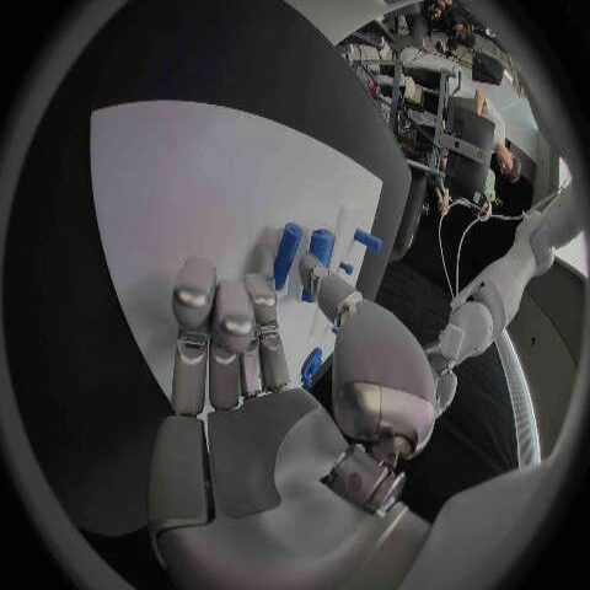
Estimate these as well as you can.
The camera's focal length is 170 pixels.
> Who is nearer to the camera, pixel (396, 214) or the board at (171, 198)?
the board at (171, 198)
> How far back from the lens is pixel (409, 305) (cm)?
169.6 cm
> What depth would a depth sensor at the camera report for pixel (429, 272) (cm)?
221.4 cm
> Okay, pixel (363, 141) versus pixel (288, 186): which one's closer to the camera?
pixel (288, 186)
